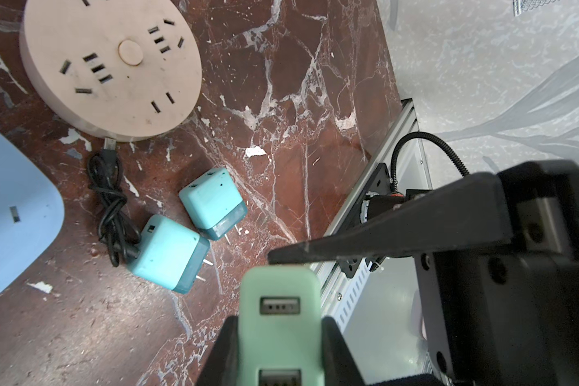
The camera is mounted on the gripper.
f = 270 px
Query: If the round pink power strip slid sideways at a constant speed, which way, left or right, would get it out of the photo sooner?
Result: left
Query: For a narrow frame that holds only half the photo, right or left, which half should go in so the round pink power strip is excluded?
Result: right
